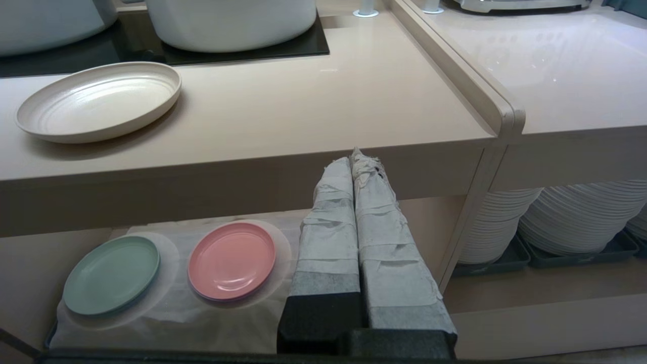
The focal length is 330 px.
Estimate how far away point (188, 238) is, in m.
0.786
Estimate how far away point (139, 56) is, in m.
0.565
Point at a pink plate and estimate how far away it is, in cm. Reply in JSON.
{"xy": [231, 260], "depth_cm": 73.0}
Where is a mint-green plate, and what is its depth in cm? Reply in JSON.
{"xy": [112, 275], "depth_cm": 72.1}
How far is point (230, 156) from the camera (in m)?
0.356
